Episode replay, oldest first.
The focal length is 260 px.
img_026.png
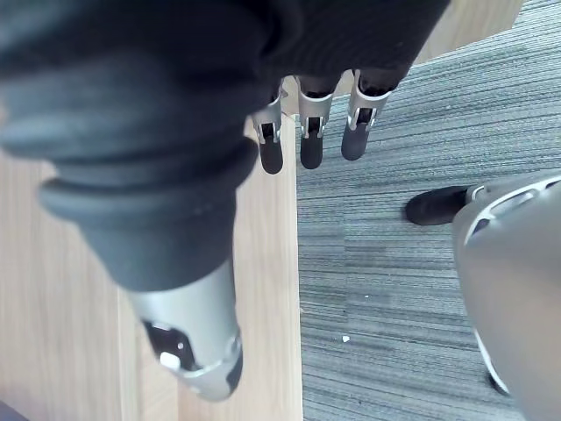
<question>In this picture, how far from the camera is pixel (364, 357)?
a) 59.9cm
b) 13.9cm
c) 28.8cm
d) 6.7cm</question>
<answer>a</answer>
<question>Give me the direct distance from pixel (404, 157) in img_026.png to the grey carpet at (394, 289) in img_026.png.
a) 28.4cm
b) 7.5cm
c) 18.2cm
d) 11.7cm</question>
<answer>a</answer>
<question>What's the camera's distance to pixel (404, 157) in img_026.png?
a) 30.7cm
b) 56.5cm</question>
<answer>b</answer>
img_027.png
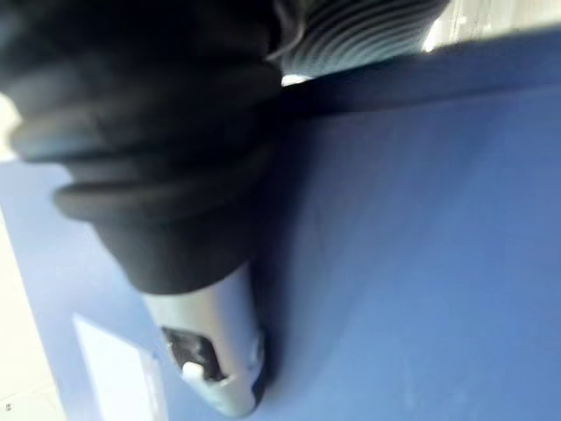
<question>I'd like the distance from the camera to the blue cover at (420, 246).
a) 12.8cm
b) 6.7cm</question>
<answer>b</answer>
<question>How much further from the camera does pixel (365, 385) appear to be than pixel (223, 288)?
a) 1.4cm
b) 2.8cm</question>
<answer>b</answer>
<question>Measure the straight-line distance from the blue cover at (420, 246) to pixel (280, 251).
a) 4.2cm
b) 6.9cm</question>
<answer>a</answer>
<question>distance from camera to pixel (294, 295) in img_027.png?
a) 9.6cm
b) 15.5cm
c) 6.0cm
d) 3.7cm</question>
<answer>a</answer>
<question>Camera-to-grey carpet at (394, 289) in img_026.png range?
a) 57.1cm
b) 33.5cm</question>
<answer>a</answer>
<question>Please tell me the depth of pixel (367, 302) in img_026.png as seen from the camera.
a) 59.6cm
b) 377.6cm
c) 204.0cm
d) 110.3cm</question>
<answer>a</answer>
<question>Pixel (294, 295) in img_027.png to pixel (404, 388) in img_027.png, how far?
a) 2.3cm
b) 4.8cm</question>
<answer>b</answer>
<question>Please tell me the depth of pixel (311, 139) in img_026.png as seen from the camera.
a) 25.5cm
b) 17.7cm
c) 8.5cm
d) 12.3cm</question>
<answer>b</answer>
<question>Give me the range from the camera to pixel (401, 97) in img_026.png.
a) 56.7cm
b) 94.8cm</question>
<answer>a</answer>
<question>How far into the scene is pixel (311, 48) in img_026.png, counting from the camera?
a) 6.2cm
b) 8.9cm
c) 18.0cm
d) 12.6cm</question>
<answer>a</answer>
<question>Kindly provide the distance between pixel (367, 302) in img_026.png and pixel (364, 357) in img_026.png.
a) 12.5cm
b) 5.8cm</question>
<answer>a</answer>
